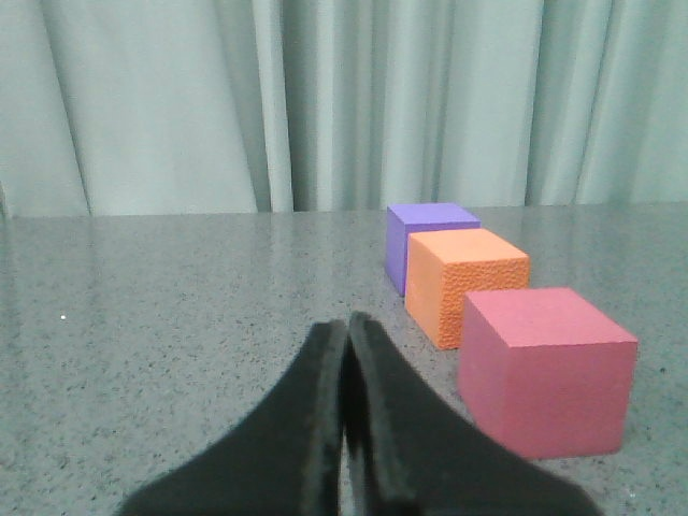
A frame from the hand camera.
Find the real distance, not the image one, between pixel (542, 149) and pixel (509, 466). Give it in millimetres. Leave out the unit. 693
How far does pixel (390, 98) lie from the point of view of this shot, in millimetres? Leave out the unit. 651
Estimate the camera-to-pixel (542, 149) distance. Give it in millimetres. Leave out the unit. 700
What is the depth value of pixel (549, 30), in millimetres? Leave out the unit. 657
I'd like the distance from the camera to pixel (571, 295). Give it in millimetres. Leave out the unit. 279
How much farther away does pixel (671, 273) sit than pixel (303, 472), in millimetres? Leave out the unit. 406
